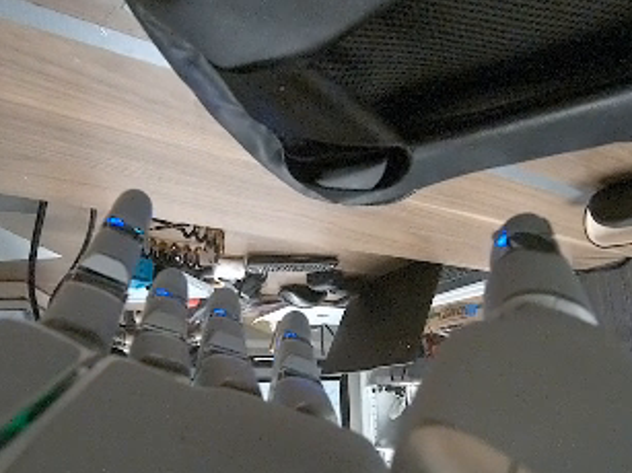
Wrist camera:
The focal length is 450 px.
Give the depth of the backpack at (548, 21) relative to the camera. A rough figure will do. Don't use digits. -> Eighteen centimetres
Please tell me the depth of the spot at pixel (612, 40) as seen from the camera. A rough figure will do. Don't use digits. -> Nineteen centimetres
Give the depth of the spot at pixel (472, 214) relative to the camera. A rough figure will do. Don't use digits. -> Fifty-seven centimetres
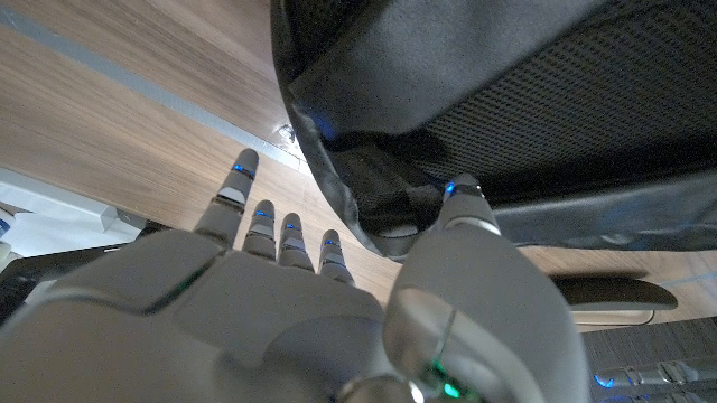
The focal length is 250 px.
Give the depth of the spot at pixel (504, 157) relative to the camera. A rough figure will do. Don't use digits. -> Sixteen centimetres
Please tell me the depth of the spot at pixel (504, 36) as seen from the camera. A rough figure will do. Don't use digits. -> Nine centimetres
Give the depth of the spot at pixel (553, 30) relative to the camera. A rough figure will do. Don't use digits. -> Nine centimetres
